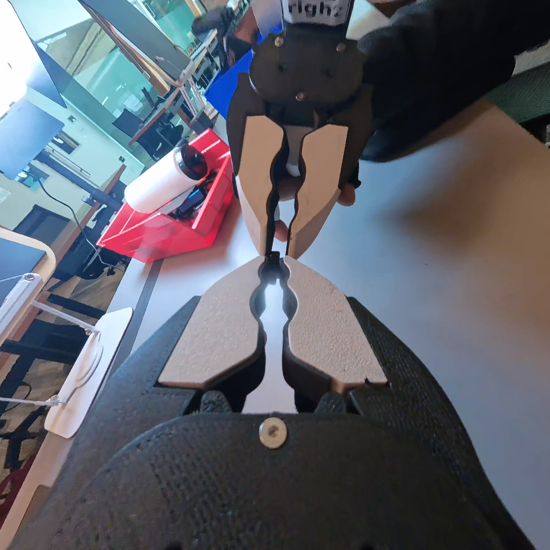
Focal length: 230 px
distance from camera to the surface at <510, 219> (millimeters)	175
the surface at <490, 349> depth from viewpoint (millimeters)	146
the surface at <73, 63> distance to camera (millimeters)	4421
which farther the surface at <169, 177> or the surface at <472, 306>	surface at <169, 177>
